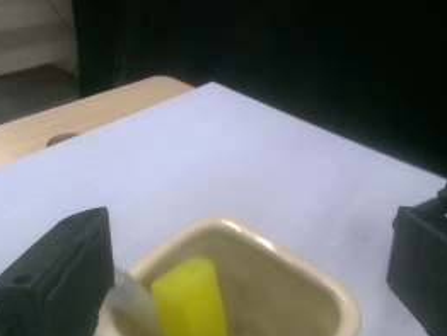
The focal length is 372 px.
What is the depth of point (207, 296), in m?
0.13
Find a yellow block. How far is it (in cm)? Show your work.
Location: (193, 321)
Endpoints: (162, 327), (225, 312)
Size in the image = √((225 − 162)² + (327 − 312)²) = 65 px
True size ≈ 2.3 cm
Distance = focal length × true size ÷ size in the image = 372 × 2.3 ÷ 65 = 13.2 cm
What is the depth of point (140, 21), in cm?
129.1
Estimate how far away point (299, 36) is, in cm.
84.3
